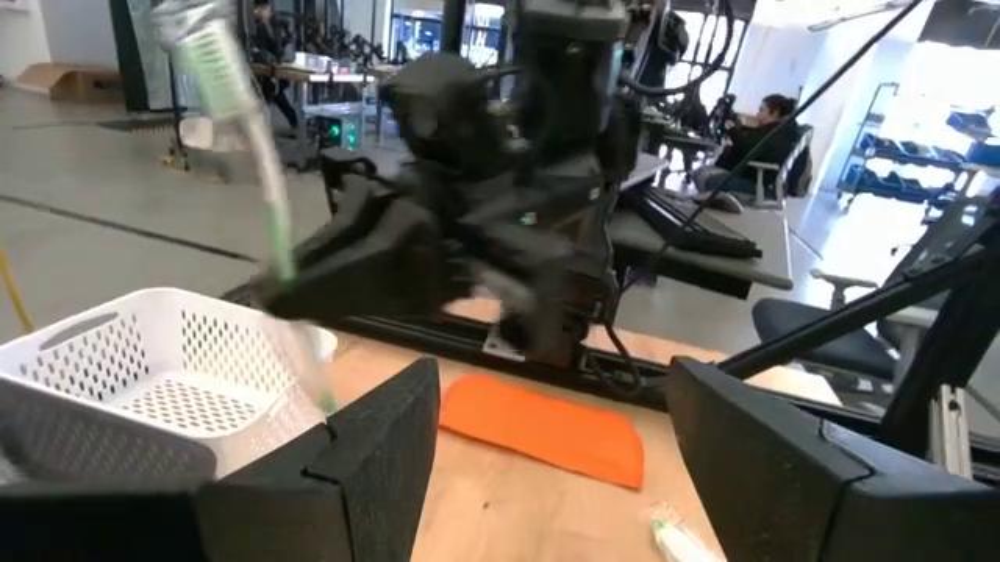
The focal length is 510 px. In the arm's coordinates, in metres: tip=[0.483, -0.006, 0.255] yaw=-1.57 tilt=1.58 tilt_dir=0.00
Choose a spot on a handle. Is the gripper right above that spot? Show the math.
Handle: at (88, 325)
Going straight down, the gripper lands: below the picture
Offset right in the picture ~ -0.318 m
Offset up in the picture ~ 0.262 m
Picture right, in the arm's axes = (cos(yaw), sin(yaw)) = (cos(-1.57), sin(-1.57)) = (0.001, -1.000)
Picture up, in the arm's axes = (-sin(yaw), cos(yaw)) = (1.000, 0.001)
Move = offset right * picture right + offset up * picture up = -0.318 * (0.001, -1.000) + 0.262 * (1.000, 0.001) = (0.262, 0.318) m
Goal = tip + move = (0.483, -0.006) + (0.262, 0.318) = (0.745, 0.312) m
Length of the move = sqrt(0.262**2 + 0.318**2) = 0.412 m
Lined up (within 0.02 m)? 0.412 >= 0.02, so no
